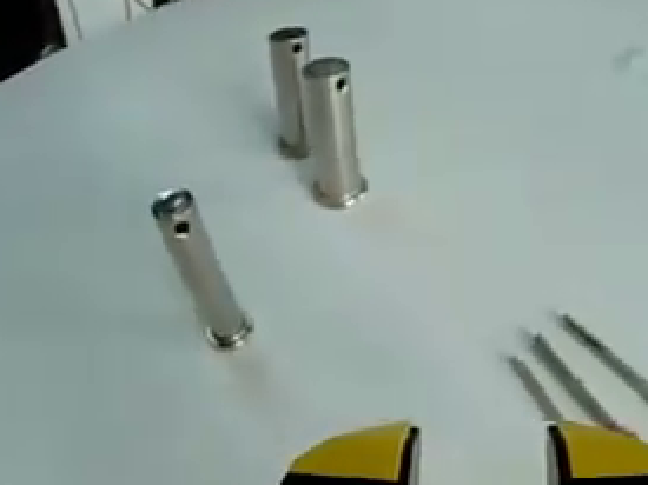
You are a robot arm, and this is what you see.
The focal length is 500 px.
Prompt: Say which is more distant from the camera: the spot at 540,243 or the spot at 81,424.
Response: spot at 540,243

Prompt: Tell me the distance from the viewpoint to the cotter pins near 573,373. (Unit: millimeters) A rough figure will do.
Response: 149

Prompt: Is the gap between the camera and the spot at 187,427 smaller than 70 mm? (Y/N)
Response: N.

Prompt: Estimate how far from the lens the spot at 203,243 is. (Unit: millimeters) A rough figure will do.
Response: 151

